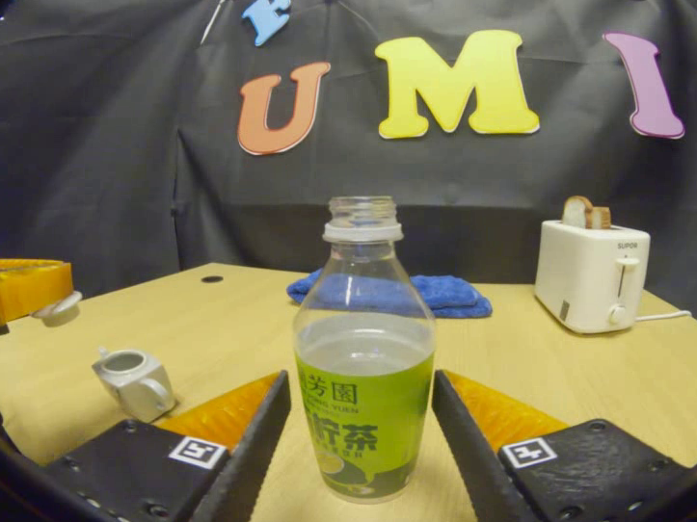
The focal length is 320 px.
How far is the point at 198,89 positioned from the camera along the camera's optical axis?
3.265 feet

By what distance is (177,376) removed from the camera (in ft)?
0.967

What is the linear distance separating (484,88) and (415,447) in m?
0.710

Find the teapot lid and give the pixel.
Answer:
(58, 308)

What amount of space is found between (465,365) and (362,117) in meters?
0.650

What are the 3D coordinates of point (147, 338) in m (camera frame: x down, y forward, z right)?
(0.139, 0.385, -0.308)

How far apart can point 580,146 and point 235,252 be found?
0.991 m

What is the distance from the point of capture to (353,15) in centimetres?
64.4

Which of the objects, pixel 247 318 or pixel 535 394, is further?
pixel 247 318

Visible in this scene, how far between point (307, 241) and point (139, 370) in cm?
61.7

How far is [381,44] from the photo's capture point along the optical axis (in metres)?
0.617

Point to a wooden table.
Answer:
(613, 388)

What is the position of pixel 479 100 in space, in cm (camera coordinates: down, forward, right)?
(-38.7, 53.3, 27.8)

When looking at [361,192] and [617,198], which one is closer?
[617,198]

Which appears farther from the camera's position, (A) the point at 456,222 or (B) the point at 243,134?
(B) the point at 243,134

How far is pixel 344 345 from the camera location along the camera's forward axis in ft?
0.376

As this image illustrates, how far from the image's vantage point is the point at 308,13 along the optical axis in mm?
720

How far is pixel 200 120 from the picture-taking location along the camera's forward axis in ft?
3.200

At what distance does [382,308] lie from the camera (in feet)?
0.392
